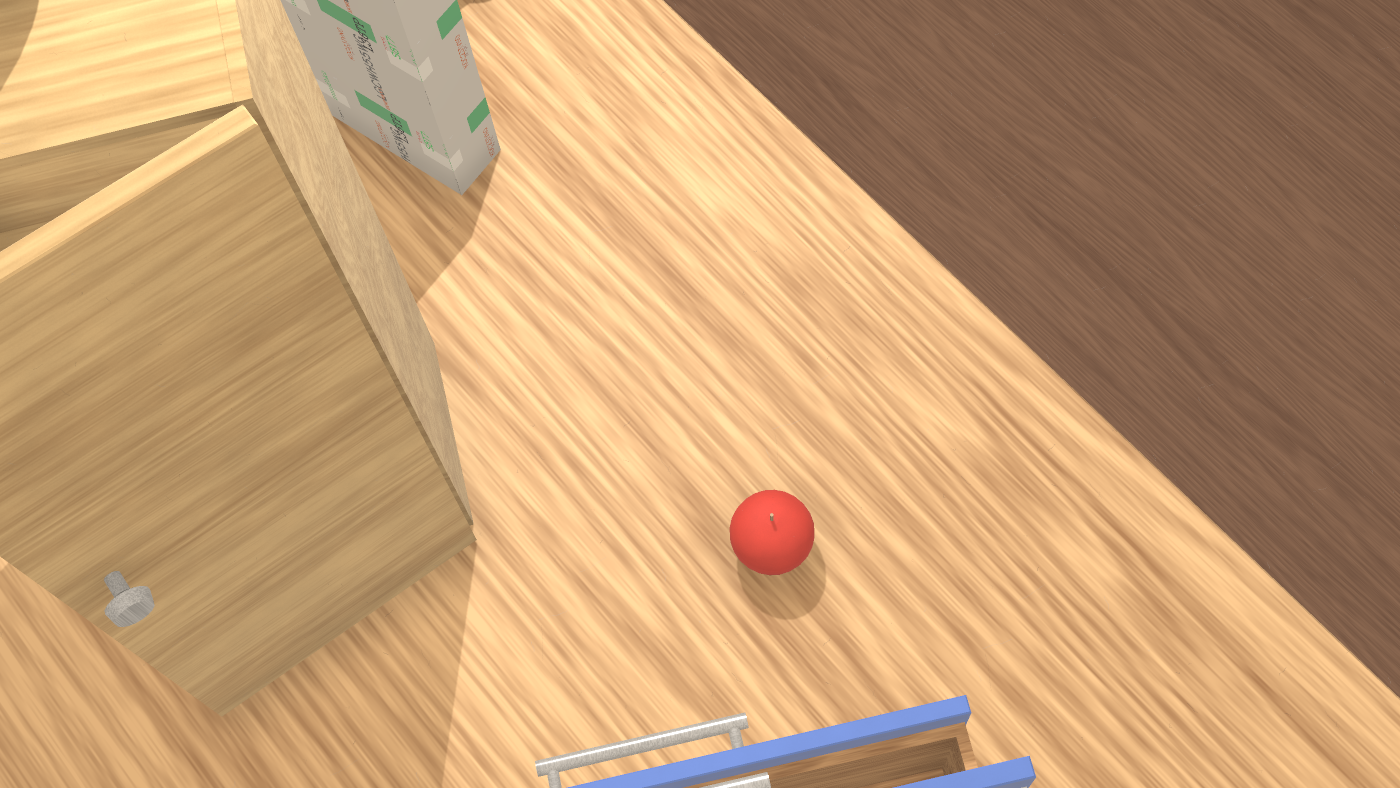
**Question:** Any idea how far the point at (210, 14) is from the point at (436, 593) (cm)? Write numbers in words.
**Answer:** Fifty-nine centimetres.

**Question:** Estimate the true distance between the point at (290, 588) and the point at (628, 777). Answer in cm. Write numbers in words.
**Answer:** Twenty-seven centimetres.

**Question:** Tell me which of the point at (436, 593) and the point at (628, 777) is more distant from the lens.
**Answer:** The point at (436, 593).

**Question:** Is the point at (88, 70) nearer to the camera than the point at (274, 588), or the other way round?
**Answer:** The point at (88, 70).

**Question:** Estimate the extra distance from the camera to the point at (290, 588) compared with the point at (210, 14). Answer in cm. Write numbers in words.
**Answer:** Thirty-six centimetres.

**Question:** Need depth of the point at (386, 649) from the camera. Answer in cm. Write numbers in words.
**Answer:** One hundred twenty-four centimetres.

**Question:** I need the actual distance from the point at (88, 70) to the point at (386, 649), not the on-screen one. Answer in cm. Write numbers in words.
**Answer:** Fifty-nine centimetres.

